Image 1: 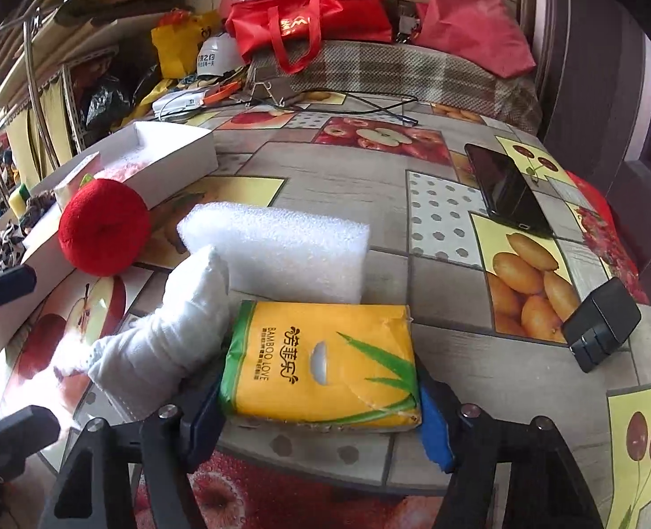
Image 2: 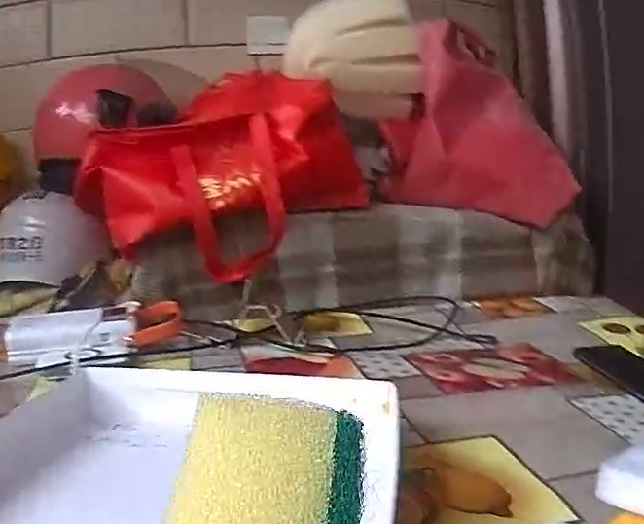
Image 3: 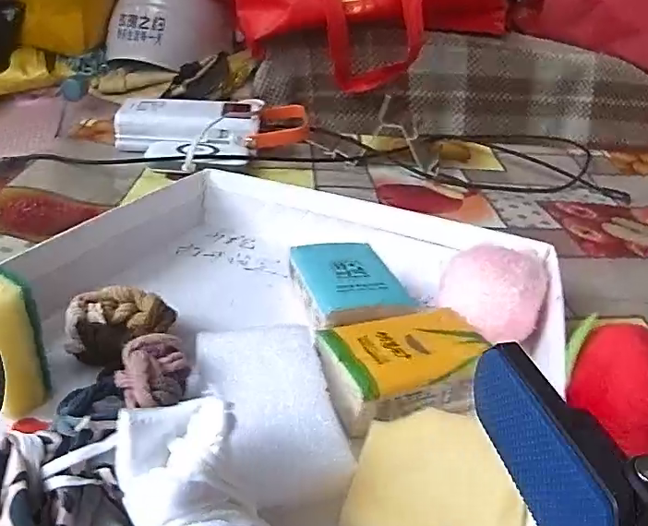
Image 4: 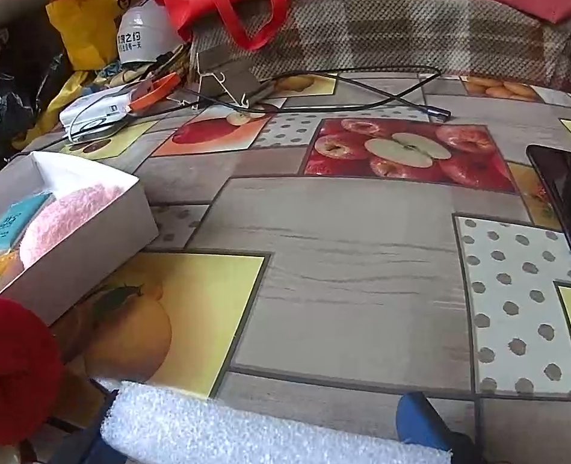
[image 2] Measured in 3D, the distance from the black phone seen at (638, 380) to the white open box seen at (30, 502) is 0.537 m.
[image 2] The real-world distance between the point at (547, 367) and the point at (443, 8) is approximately 0.934 m.
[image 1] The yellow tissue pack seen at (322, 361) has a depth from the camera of 0.092 m.
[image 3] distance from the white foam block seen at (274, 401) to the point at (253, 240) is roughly 0.190 m
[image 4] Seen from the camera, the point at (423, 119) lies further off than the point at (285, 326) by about 0.170 m.
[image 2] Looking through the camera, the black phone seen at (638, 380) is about 0.525 m away.
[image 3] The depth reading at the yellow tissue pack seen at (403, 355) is 0.235 m.
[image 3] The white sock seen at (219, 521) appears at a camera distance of 0.139 m.
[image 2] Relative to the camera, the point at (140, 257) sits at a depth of 0.832 m.
